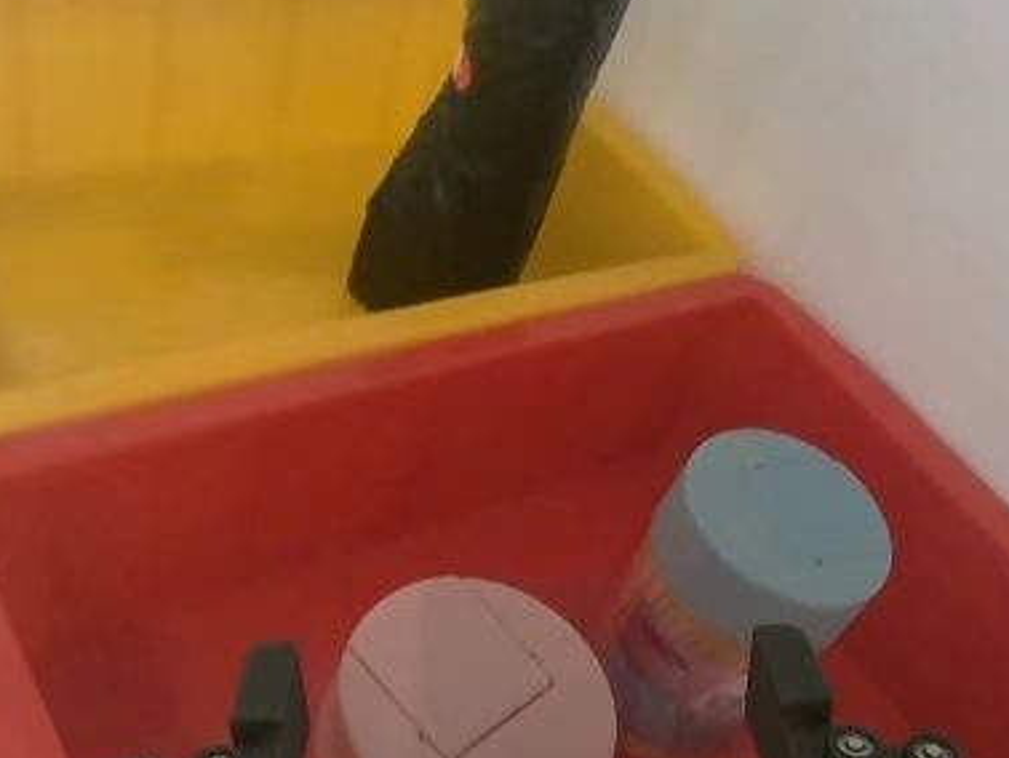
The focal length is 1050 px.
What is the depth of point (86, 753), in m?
0.23
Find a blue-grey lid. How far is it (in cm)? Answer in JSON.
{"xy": [767, 535], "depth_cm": 22.1}
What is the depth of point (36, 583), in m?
0.22
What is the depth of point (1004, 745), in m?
0.27
